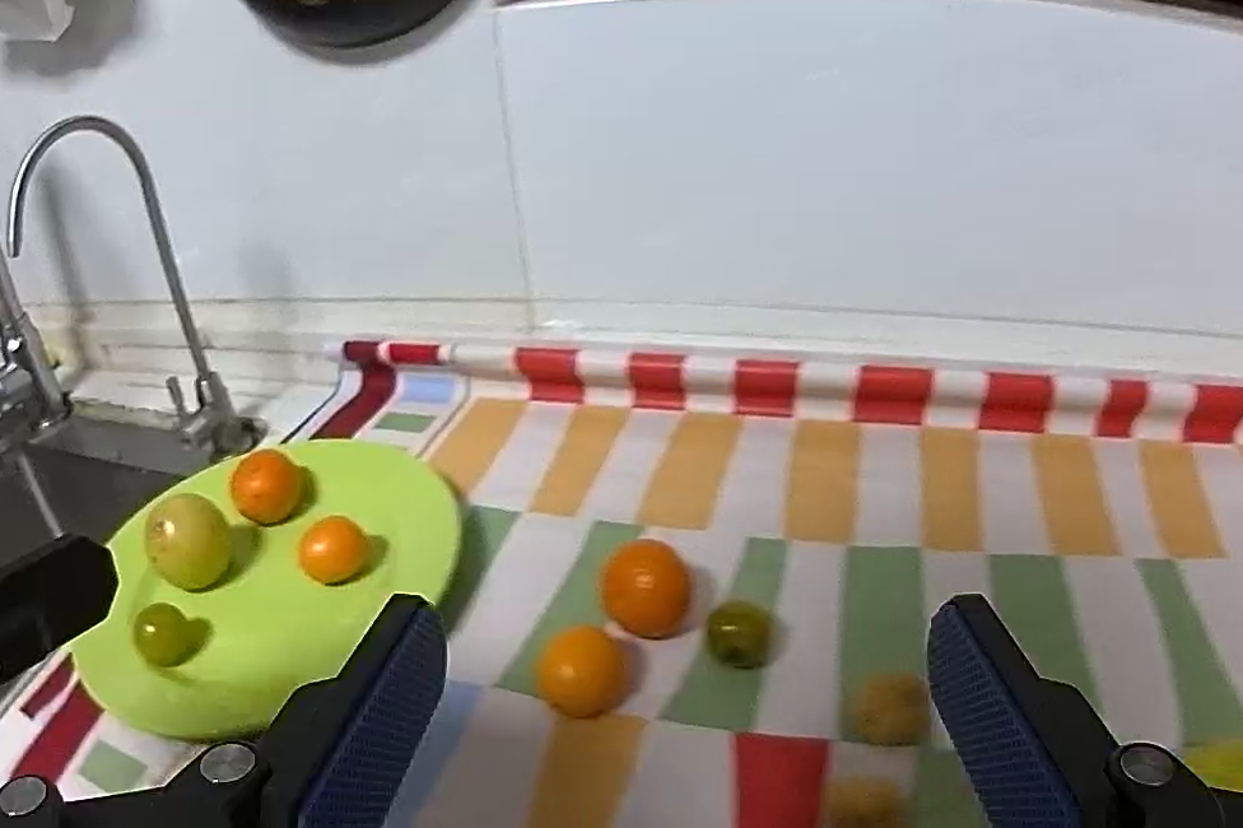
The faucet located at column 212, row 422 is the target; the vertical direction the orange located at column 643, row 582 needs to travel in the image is up.
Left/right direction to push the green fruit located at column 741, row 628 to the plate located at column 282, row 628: left.
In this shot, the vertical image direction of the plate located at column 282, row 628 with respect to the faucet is down.
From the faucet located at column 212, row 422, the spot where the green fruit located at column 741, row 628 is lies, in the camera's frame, 13.8 in to the right, 2.8 in down and 6.9 in back.
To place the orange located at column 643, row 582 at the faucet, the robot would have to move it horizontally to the left in the image.
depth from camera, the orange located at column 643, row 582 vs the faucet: closer
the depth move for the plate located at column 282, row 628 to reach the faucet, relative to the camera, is farther
